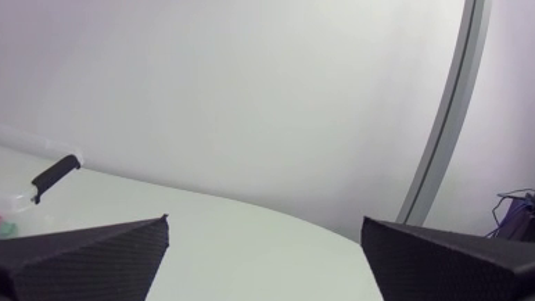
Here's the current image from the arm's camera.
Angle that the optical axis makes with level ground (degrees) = 15
